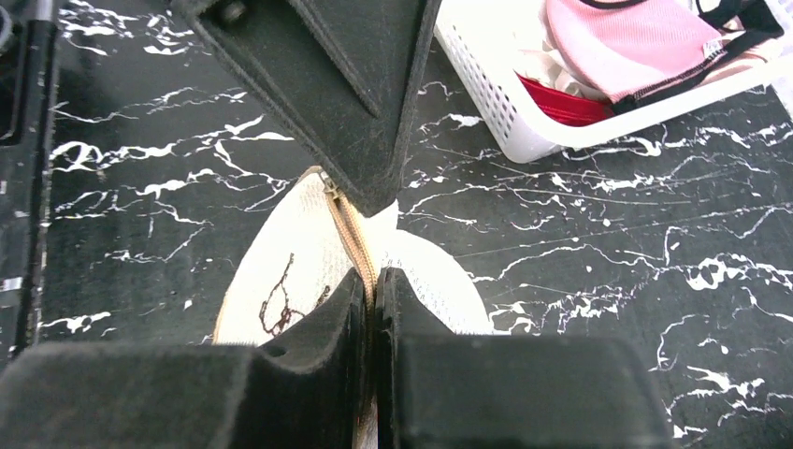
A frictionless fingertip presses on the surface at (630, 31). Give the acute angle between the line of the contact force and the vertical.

23°

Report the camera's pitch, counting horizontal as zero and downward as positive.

68°

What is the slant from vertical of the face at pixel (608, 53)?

75°

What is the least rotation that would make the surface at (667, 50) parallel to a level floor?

16°

